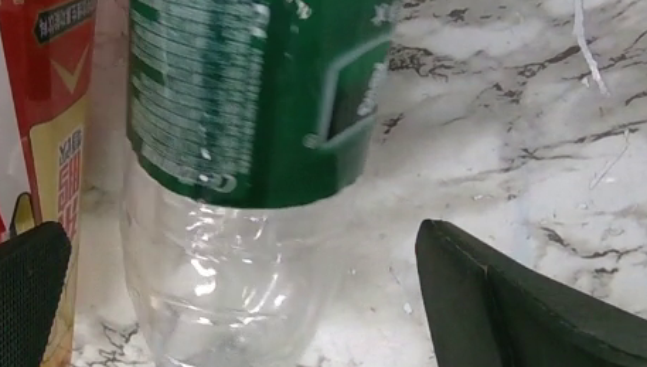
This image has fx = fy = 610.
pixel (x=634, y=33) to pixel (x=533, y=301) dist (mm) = 108
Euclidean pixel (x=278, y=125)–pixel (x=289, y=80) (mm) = 10
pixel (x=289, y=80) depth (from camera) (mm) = 116
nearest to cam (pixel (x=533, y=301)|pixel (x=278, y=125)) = pixel (x=533, y=301)
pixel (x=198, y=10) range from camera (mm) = 108
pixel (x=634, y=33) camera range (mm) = 171
